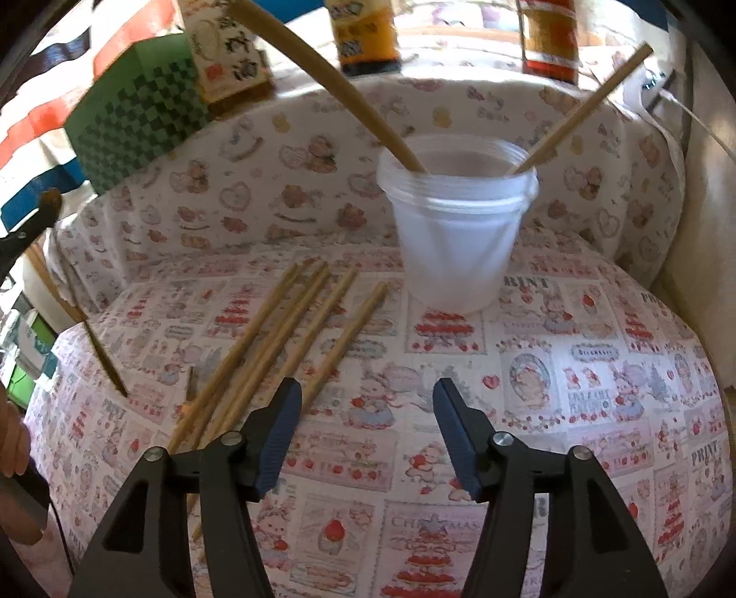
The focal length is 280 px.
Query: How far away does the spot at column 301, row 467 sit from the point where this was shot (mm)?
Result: From where the picture was taken, the spot at column 301, row 467 is about 139 mm away.
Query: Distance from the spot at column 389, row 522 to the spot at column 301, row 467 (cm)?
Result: The spot at column 301, row 467 and the spot at column 389, row 522 sit about 5.8 cm from each other.
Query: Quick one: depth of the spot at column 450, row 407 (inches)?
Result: The spot at column 450, row 407 lies at roughly 3.5 in from the camera.
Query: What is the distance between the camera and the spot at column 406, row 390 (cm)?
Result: The spot at column 406, row 390 lies at roughly 16.4 cm from the camera.
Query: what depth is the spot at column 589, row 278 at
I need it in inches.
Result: The depth of the spot at column 589, row 278 is 7.7 in.
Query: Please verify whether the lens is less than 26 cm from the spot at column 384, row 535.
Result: Yep.
